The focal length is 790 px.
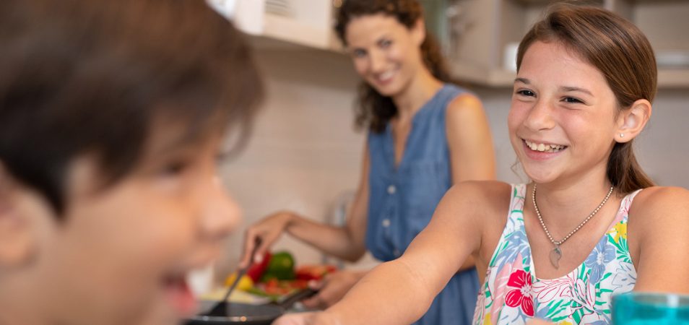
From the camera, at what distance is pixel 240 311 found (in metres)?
1.62

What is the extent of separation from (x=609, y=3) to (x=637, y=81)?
5.61ft

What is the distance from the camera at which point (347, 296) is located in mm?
1039

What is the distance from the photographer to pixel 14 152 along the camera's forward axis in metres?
0.37

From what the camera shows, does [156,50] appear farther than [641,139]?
No

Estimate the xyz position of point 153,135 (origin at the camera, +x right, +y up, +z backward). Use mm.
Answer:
(-98, 14, -404)

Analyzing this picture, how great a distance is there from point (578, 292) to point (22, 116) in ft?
3.26

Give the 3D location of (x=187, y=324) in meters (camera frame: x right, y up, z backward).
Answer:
(-0.31, -0.32, -1.53)

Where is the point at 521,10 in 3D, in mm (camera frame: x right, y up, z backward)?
(744, 638, -3299)

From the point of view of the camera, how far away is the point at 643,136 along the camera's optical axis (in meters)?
2.82

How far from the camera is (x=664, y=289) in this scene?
103cm

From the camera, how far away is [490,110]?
10.8 ft

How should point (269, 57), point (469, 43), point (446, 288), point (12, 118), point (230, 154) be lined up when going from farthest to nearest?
point (469, 43) > point (269, 57) > point (446, 288) > point (230, 154) > point (12, 118)

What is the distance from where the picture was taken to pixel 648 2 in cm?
307

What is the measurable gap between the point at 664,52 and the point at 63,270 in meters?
2.73

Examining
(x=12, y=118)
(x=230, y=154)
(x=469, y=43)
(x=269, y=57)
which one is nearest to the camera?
(x=12, y=118)

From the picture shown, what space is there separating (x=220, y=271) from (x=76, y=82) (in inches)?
87.1

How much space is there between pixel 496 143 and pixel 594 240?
6.72 feet

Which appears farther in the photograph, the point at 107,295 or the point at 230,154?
the point at 230,154

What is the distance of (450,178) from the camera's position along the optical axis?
6.44ft

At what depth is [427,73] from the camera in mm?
2098

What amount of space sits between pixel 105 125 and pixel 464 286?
1630mm

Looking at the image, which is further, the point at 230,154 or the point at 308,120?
the point at 308,120
